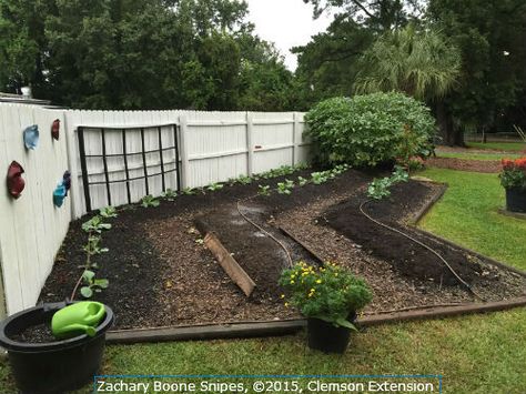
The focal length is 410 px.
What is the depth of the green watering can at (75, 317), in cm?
234.6
